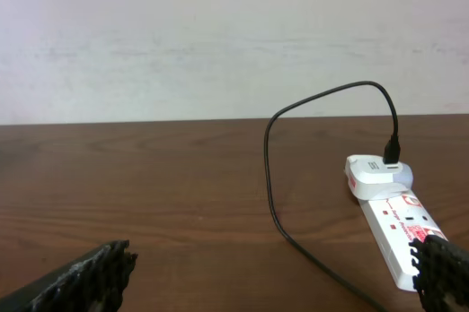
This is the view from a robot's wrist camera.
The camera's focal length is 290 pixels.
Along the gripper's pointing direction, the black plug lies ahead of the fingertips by 241 millimetres.
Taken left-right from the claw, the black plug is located 145 millimetres to the right.
